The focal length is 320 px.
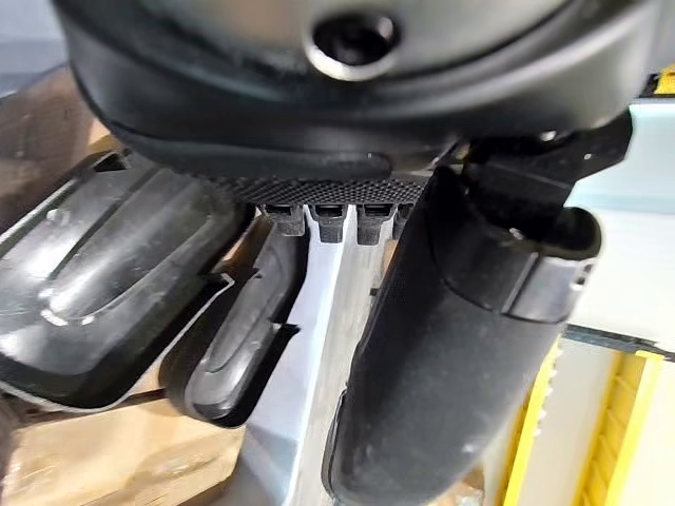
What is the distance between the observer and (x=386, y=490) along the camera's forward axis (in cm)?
9.8

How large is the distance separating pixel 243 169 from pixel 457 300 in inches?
2.04

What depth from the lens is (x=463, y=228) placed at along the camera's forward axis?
0.216ft

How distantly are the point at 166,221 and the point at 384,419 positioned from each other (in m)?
0.280

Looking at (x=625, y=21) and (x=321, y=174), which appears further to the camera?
(x=321, y=174)

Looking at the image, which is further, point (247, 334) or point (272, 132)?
point (247, 334)

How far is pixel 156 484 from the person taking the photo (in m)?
0.345

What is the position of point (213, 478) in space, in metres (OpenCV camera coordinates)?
(-0.184, 0.274, 0.414)

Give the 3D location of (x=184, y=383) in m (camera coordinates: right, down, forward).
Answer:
(-0.174, 0.119, 0.324)

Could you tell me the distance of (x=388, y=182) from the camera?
0.092 meters

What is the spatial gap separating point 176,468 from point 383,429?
392mm

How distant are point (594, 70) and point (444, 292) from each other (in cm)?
4.4

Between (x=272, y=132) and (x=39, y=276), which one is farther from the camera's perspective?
(x=39, y=276)

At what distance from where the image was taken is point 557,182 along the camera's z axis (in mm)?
62

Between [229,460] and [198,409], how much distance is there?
120 mm

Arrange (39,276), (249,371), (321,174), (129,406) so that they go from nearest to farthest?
(321,174) → (39,276) → (129,406) → (249,371)

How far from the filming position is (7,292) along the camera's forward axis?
207 mm

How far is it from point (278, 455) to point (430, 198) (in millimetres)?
539

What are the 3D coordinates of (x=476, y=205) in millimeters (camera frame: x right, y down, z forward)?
(24, -12, 65)

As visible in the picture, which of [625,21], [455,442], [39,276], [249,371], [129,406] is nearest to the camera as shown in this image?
[625,21]

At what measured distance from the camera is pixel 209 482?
16.04 inches

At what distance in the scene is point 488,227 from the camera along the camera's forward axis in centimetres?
6.3

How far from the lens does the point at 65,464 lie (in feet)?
0.878
